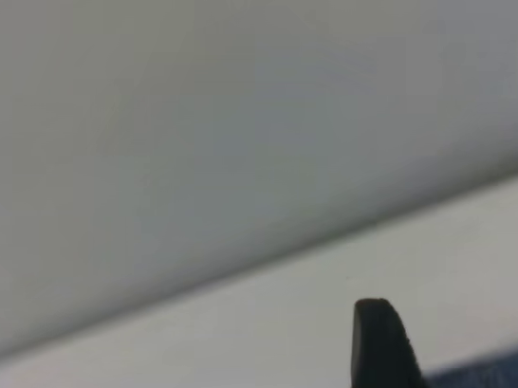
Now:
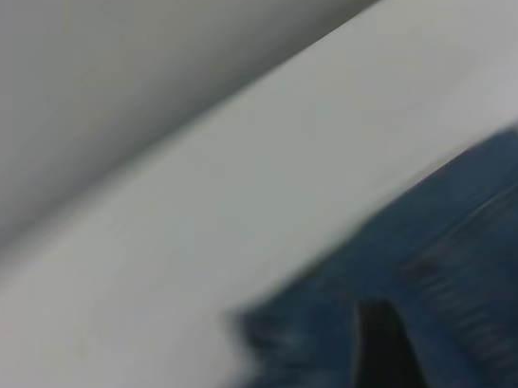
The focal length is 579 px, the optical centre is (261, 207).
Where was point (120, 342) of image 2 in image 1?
out of view
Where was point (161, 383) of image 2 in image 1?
out of view
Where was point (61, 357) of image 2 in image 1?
out of view
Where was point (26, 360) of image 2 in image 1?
out of view
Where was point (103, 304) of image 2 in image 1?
[288, 376]
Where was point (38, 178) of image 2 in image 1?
[258, 260]
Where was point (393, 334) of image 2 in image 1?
on the gripper
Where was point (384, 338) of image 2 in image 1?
on the gripper
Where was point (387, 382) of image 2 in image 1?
on the gripper
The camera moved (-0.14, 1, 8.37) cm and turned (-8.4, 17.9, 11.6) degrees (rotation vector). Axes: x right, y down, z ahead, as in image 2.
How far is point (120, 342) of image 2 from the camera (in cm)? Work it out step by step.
In image 1: out of view, so can't triangulate
Depth ≈ 36.7 cm
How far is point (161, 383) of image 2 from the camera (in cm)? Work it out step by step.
In image 1: out of view, so can't triangulate
Depth ≈ 35.0 cm
